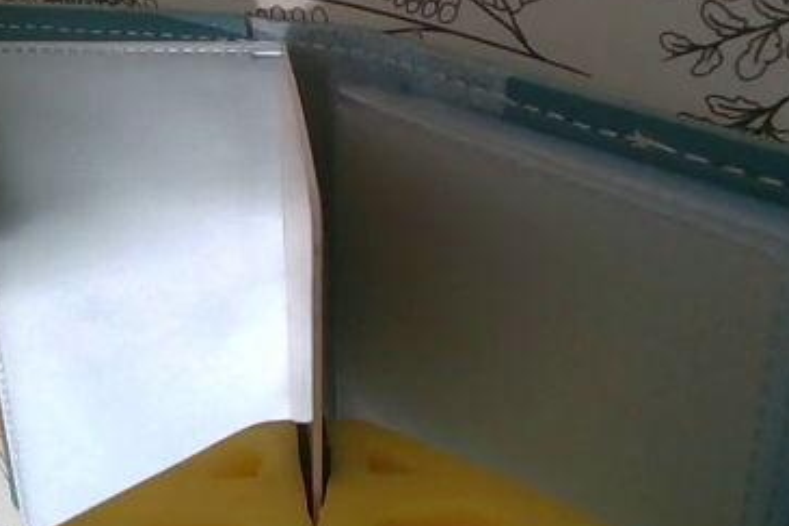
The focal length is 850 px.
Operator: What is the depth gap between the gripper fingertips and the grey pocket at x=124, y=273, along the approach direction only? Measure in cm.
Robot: 5
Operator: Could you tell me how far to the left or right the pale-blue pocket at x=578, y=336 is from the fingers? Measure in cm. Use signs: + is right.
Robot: +3
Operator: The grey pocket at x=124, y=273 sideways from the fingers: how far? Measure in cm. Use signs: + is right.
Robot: -3
